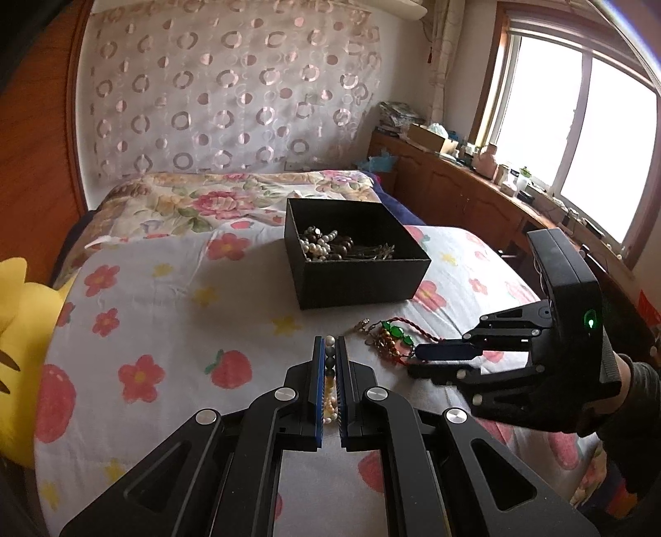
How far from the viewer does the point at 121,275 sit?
8.69 inches

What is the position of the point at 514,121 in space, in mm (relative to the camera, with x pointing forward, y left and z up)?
(1258, -1396, 1211)

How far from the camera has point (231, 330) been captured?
0.206 meters

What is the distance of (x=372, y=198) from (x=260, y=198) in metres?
0.521

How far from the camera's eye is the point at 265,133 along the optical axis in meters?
1.676

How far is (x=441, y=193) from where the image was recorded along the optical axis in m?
1.500

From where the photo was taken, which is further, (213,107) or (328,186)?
(213,107)

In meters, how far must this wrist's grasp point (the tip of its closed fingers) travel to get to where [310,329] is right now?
0.096

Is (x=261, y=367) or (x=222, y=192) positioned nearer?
(x=261, y=367)

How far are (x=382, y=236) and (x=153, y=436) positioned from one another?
32.0cm

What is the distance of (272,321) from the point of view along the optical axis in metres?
0.222

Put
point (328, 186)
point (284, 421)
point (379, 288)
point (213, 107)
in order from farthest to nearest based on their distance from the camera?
point (213, 107) > point (328, 186) > point (379, 288) > point (284, 421)

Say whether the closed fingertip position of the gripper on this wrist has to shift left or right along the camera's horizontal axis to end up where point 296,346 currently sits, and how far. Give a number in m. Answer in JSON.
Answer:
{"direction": "left", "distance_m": 0.029}

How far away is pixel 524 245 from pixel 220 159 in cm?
210.5

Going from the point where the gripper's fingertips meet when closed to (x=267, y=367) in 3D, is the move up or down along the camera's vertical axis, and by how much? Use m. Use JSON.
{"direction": "down", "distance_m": 0.033}

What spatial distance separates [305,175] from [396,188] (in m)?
0.928

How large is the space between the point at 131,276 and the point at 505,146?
2.225 m

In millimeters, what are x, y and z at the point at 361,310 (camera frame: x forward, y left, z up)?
(252, -31, -30)

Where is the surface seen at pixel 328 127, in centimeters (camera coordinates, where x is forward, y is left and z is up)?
(180.9, 1.7, 125.1)

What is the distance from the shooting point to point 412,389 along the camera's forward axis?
0.192 m

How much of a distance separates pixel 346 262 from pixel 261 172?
1974 mm

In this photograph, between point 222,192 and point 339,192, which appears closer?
point 222,192

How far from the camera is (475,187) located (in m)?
1.259

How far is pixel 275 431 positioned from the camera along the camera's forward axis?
0.206ft

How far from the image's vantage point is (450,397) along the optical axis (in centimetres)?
18.9

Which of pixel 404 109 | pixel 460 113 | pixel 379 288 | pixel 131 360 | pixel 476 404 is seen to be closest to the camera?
pixel 476 404

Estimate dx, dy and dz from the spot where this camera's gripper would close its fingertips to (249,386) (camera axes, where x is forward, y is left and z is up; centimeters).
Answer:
(4.1, 6.0, -4.4)
